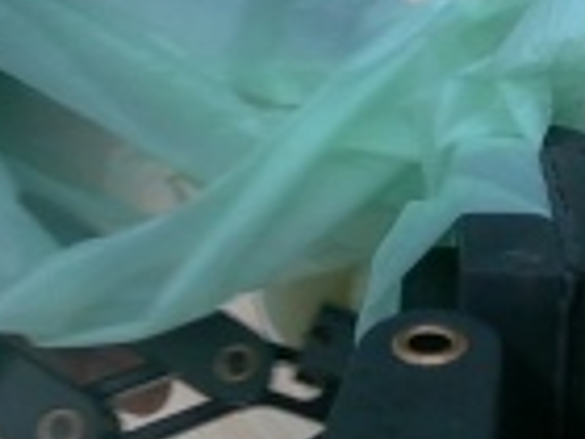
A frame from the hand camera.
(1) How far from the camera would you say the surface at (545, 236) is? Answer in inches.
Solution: Around 3.3 inches.
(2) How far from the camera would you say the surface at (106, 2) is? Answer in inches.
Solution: Around 4.8 inches.
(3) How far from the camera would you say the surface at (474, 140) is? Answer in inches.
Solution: Around 4.3 inches.
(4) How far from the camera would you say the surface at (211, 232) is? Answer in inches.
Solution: Around 4.1 inches.
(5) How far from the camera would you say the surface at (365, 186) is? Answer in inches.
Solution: Around 4.4 inches.
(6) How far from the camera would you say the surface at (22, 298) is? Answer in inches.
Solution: Around 3.9 inches.
